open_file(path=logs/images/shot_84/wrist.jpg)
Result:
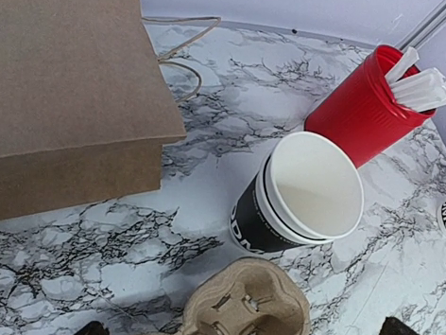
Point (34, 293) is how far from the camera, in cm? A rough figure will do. 24
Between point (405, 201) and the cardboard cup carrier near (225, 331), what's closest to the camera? cardboard cup carrier near (225, 331)
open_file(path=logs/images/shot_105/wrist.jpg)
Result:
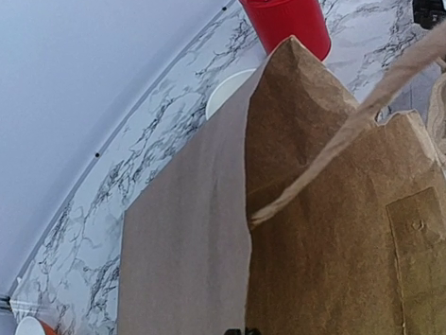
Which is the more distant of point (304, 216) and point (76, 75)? point (76, 75)
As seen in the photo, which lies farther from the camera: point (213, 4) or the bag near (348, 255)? point (213, 4)
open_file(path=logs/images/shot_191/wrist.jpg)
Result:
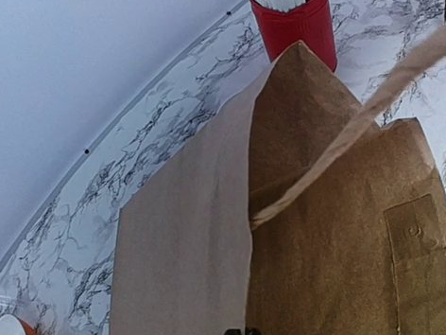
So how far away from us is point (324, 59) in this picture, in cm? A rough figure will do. 42
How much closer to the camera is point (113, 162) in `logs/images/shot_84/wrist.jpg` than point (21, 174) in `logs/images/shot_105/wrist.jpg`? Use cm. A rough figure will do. 26
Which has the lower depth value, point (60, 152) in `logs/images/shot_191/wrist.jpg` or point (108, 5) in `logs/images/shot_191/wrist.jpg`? point (108, 5) in `logs/images/shot_191/wrist.jpg`
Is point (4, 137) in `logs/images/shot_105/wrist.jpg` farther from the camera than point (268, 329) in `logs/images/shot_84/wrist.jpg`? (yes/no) yes
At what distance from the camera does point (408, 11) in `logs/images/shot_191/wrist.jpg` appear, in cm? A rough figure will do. 46
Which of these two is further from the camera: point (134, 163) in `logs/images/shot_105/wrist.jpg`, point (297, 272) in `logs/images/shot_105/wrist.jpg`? point (134, 163) in `logs/images/shot_105/wrist.jpg`
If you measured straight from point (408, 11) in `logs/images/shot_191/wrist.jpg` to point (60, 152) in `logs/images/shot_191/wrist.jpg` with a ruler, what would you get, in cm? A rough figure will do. 70
